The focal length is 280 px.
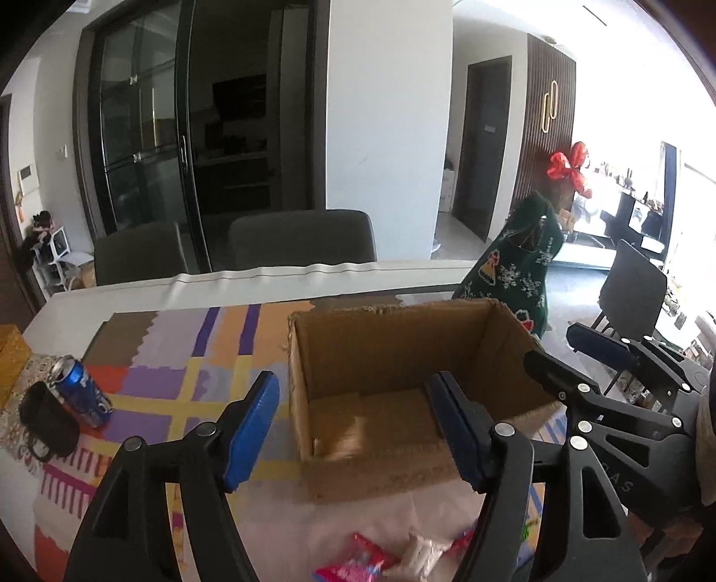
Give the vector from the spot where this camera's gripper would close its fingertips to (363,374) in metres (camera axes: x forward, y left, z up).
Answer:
(0.189, -0.011, -0.048)

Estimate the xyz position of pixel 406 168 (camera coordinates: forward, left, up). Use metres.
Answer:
(1.215, -0.251, 0.667)

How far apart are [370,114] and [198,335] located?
1.154m

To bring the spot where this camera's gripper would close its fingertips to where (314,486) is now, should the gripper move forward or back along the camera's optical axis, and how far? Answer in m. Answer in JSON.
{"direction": "forward", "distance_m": 0.048}

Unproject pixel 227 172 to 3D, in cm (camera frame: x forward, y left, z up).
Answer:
(270.7, 149.0, 154.2)

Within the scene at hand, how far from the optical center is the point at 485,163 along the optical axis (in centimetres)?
262.7

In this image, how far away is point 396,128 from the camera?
3.572 ft

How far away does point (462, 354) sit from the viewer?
328 mm

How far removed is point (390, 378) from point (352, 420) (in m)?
0.070

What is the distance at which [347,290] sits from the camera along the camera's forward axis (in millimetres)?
560

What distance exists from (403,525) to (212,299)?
1.706 ft

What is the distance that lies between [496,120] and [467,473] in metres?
3.322

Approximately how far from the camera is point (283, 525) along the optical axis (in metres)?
0.209

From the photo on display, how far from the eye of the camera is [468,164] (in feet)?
9.618

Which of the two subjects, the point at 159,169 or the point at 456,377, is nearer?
the point at 456,377

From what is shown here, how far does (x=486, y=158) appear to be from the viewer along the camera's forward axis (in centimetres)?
259.2

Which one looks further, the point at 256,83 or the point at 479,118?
the point at 479,118

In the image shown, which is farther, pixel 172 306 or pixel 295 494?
pixel 172 306

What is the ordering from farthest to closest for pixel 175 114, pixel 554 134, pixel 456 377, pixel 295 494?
pixel 554 134, pixel 175 114, pixel 456 377, pixel 295 494

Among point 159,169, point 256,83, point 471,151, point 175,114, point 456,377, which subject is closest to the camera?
point 456,377

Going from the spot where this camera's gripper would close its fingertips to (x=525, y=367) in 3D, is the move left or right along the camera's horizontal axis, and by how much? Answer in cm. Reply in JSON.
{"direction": "right", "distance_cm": 10.3}

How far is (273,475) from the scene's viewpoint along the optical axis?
257 millimetres

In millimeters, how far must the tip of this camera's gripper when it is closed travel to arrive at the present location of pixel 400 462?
83

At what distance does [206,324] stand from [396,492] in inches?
16.52

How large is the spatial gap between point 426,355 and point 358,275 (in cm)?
33.2

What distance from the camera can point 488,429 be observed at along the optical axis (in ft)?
0.258

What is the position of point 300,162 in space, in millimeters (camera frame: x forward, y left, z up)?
(1287, 287, 742)
